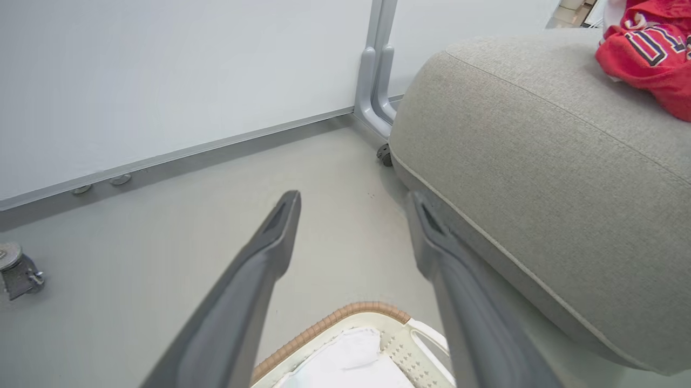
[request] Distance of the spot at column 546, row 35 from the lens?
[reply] From the lens, the spot at column 546, row 35 is about 46 cm away.
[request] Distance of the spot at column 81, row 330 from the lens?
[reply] From the lens, the spot at column 81, row 330 is about 36 cm away.
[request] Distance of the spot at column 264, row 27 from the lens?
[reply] From the lens, the spot at column 264, row 27 is about 48 cm away.
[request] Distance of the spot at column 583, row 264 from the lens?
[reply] From the lens, the spot at column 583, row 264 is about 33 cm away.
